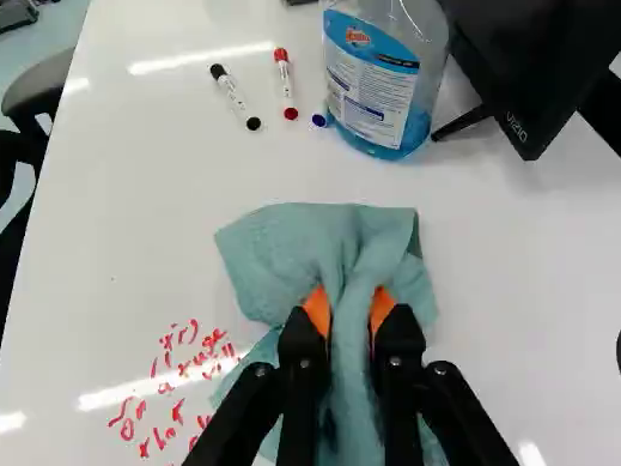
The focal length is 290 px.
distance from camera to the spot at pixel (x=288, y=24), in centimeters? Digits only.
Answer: 44.5
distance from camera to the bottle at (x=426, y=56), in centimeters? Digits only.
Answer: 20.4
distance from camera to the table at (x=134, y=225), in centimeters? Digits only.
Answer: 29.7
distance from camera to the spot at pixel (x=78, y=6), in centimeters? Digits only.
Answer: 237.3
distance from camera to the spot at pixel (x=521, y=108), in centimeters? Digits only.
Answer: 21.8
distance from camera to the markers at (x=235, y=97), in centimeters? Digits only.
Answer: 35.4
